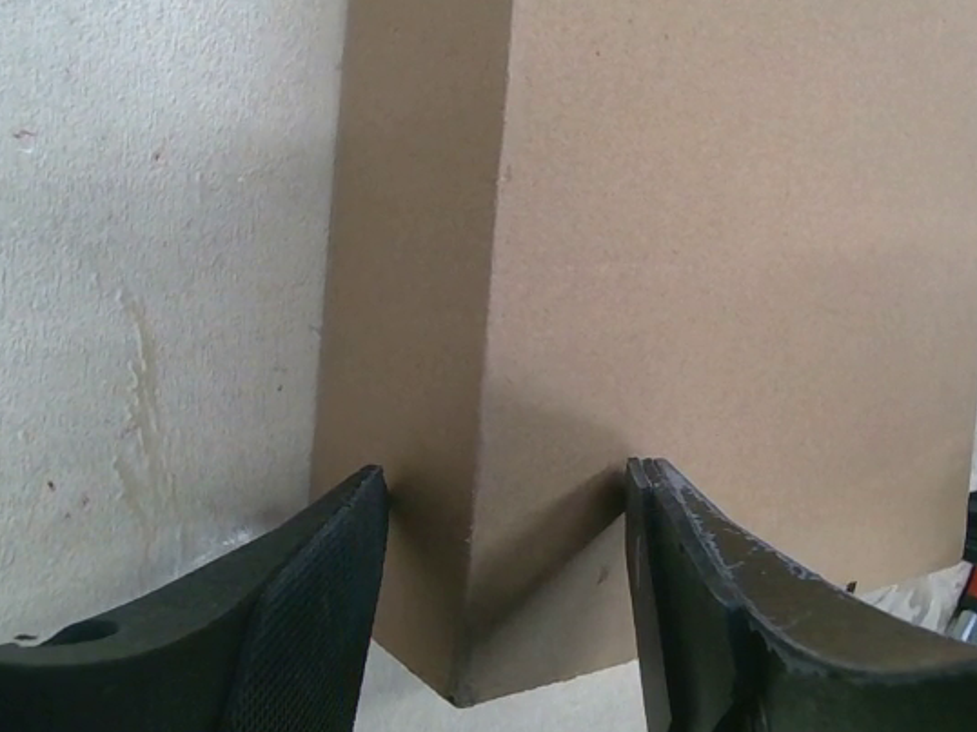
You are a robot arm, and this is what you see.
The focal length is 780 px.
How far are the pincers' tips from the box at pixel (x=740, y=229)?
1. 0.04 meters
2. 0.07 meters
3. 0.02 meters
2. 0.07 meters
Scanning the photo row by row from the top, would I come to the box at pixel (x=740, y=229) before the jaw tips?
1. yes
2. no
1. yes
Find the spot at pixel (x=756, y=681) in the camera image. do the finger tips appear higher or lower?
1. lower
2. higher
2. higher
